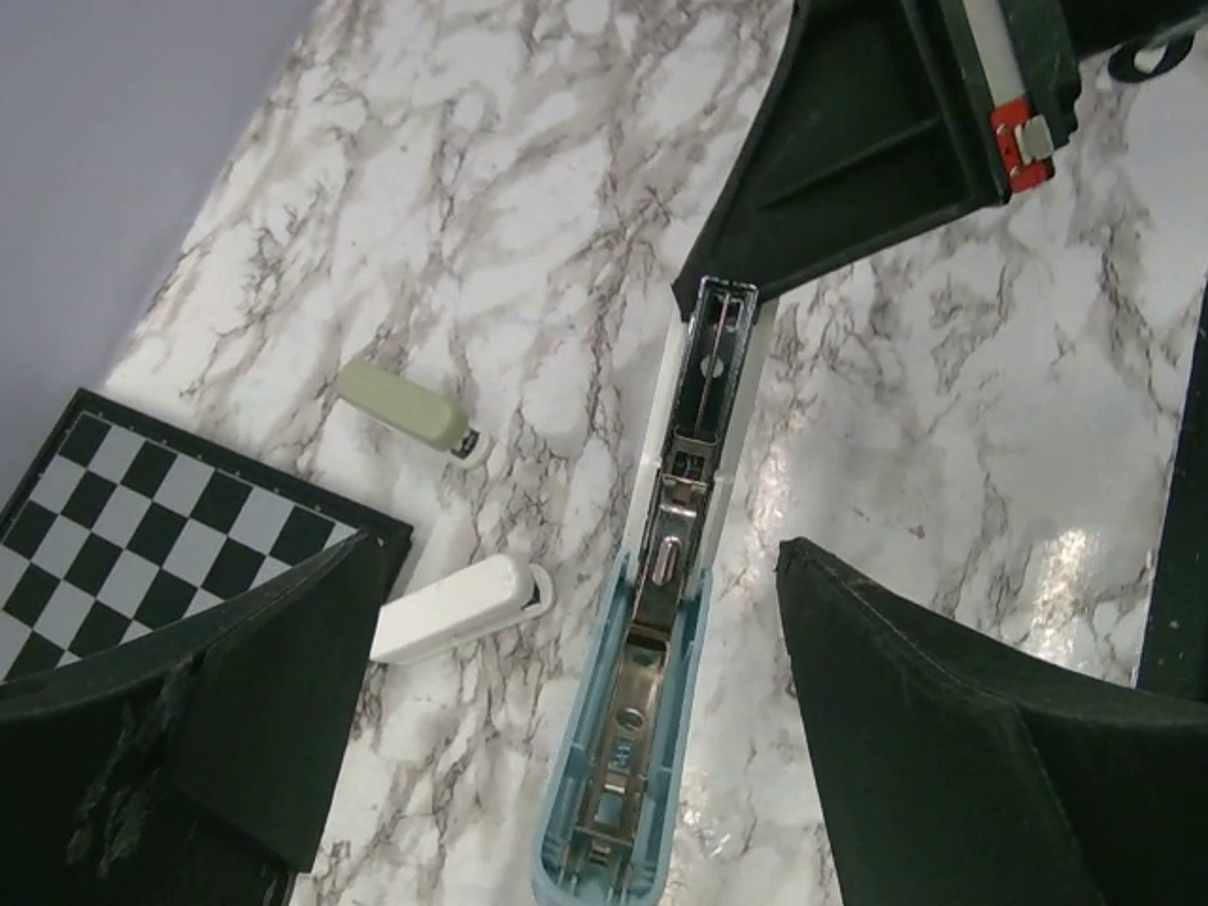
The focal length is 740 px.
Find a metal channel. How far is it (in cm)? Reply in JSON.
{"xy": [723, 319], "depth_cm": 20.5}
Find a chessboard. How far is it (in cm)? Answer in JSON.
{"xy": [140, 523], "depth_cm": 49.1}
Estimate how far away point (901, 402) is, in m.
0.41
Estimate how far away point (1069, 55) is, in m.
0.16
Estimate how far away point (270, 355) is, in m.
0.54
